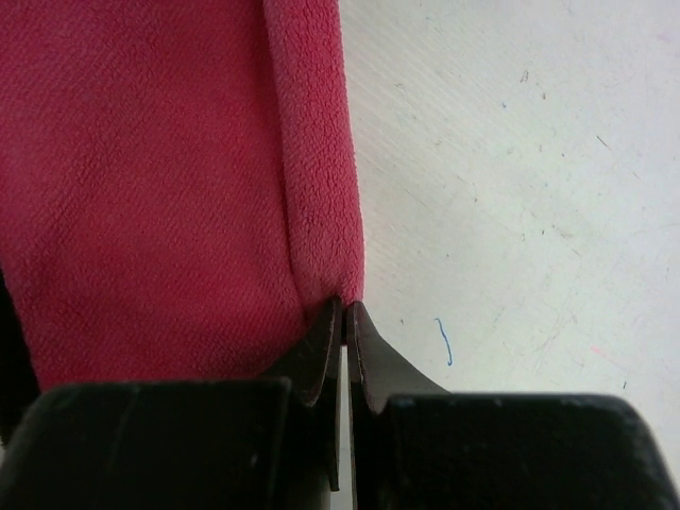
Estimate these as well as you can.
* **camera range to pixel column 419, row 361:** 187 mm
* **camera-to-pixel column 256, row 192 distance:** 142 mm
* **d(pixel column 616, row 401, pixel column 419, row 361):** 157 mm
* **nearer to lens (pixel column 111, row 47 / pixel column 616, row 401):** Pixel column 616, row 401
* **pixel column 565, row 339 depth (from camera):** 224 mm
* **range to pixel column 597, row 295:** 232 mm
